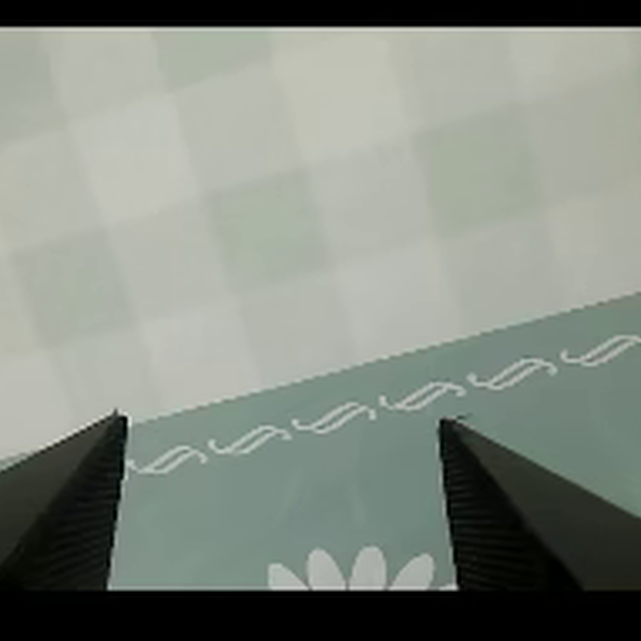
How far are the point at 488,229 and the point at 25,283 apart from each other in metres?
0.176

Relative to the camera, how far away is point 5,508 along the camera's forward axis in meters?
0.085

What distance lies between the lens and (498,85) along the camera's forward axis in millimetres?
281

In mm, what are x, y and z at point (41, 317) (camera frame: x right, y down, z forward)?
(-108, -1, 310)

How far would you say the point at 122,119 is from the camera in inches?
11.39

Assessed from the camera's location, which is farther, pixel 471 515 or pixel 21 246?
pixel 21 246

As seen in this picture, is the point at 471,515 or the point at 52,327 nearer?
the point at 471,515

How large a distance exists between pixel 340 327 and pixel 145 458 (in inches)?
3.76

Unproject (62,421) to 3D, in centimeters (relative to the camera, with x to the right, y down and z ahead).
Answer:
(-10.4, 4.0, 32.0)

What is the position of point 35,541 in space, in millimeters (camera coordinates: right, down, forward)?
(-29, 23, 81)

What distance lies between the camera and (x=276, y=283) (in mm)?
302

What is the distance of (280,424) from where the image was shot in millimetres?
315

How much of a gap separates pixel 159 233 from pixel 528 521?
23.6 centimetres

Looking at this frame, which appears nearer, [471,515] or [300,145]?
[471,515]

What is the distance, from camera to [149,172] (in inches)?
11.57

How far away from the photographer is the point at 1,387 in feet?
1.042

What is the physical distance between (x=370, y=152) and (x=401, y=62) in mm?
32

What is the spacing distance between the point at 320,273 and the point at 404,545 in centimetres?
11.6

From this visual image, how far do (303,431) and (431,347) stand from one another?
5.9cm

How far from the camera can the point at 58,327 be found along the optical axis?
0.310 meters

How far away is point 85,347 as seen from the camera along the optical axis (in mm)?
312
